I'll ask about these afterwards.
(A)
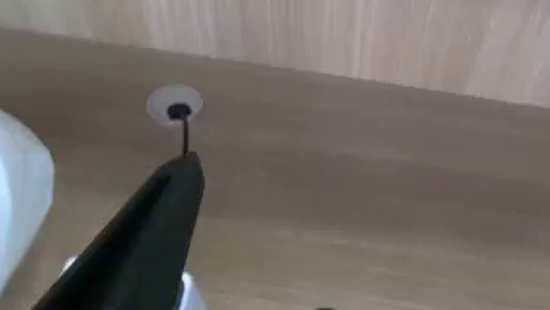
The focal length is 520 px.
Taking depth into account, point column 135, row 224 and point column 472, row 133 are 52.9 centimeters apart.
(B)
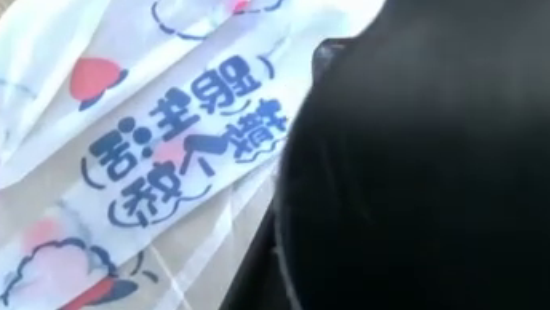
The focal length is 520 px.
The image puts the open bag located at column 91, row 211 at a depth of 27.6 centimeters.
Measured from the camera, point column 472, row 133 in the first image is 56.5 centimeters away.
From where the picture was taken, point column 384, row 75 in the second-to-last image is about 59.9 centimeters away.
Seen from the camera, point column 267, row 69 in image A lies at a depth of 62.5 centimeters.
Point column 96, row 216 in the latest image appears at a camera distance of 27.5 centimeters.
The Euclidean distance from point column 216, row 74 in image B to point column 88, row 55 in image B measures 6.4 centimeters.
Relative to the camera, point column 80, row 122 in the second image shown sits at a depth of 29.0 centimeters.
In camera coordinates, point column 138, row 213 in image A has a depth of 9.9 centimeters.
